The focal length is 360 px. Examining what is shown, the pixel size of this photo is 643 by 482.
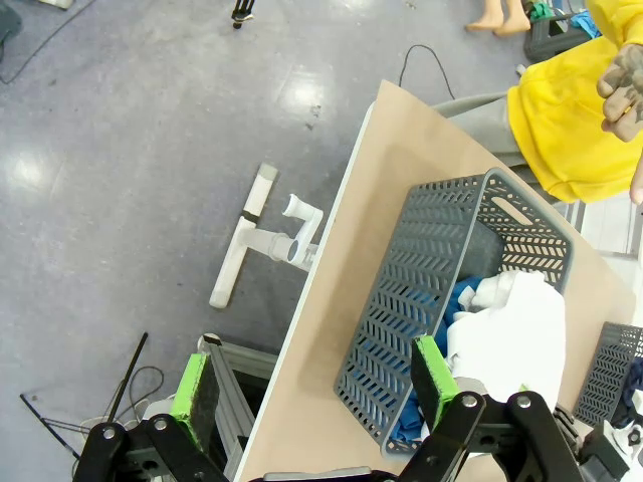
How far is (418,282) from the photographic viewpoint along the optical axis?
0.350 m

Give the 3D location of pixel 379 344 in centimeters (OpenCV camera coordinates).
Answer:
(6.2, 10.6, 36.9)

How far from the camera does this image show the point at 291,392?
1.302 feet

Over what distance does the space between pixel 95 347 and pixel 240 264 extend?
60.4 cm

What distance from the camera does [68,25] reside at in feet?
2.901

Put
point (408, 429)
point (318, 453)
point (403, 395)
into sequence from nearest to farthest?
1. point (403, 395)
2. point (408, 429)
3. point (318, 453)

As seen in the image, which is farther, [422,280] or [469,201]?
[422,280]

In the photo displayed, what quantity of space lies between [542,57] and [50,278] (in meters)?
2.745

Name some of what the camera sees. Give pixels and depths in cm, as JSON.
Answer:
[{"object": "white garment", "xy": [516, 326], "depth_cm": 33.4}]

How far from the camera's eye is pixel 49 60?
88.0 cm

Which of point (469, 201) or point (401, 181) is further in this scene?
point (401, 181)

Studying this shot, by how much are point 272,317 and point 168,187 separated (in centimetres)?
59.3

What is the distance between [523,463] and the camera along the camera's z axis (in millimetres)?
77

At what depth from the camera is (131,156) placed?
105.4 cm

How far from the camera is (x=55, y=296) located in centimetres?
98.6

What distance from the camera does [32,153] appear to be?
0.907m

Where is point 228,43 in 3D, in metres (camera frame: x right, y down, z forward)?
(-0.327, -0.712, 1.131)

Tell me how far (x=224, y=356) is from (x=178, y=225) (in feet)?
1.490
